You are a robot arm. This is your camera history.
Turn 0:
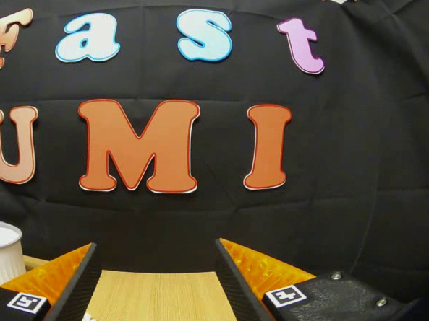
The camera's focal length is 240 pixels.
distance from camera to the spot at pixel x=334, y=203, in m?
The spot at pixel x=334, y=203 sits about 0.712 m away.
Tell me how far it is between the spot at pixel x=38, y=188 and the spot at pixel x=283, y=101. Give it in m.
Roughly 0.762 m in a straight line.
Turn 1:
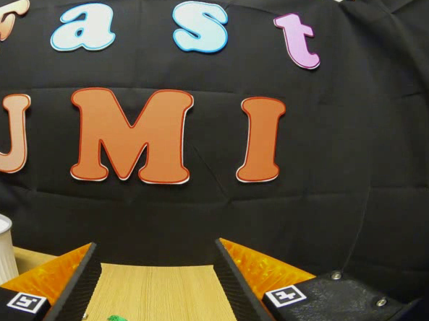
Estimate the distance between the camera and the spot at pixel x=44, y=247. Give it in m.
I'd estimate 0.540 m.
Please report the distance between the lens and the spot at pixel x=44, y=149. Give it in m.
Maybe 0.495 m.
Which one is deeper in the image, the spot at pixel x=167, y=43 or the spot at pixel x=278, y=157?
The farther one is the spot at pixel x=278, y=157.
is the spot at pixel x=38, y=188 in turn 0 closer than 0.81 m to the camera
yes
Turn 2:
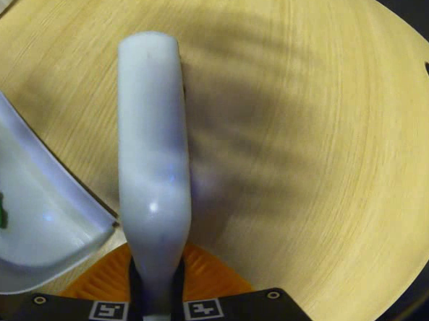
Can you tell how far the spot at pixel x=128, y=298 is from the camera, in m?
Its depth is about 0.079 m.
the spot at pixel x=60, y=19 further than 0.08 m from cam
yes
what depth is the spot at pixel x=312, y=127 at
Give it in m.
0.203 m or so.
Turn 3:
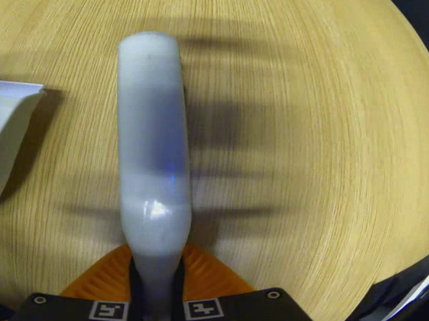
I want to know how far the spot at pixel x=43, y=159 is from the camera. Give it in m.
0.158 m, roughly.
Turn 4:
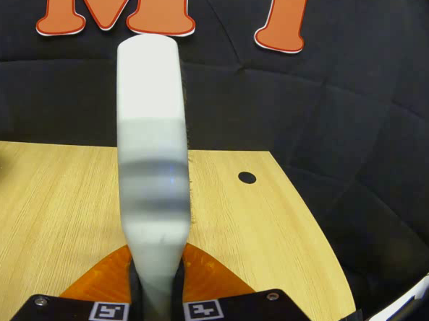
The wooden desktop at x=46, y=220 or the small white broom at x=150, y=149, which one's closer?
Pretty sure it's the small white broom.
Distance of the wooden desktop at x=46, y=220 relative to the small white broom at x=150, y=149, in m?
Just about 0.358 m.
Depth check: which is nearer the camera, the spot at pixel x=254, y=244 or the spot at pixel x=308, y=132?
The spot at pixel x=254, y=244 is nearer the lens.
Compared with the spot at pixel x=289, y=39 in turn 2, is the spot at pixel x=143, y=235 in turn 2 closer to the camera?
yes
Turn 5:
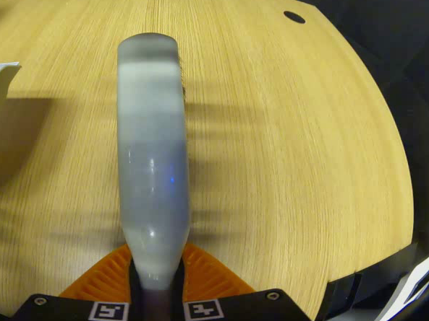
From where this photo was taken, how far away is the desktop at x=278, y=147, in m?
Estimated at 0.215 m.
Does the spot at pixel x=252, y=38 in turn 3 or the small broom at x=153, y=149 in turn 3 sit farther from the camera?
I'd go with the spot at pixel x=252, y=38 in turn 3.
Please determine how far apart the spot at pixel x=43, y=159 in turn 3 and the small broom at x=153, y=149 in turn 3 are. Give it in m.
It's about 0.129 m.
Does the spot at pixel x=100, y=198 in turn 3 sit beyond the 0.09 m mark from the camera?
yes
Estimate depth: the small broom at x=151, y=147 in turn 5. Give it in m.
Somewhere near 0.103 m.
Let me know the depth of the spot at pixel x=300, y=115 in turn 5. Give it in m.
Somewhere near 0.239 m.
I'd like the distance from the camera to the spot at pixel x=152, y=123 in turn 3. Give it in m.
Approximately 0.104 m.
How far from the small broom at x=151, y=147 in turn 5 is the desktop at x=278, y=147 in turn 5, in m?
The distance is about 0.144 m.
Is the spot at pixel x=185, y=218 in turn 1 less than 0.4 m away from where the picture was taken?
no
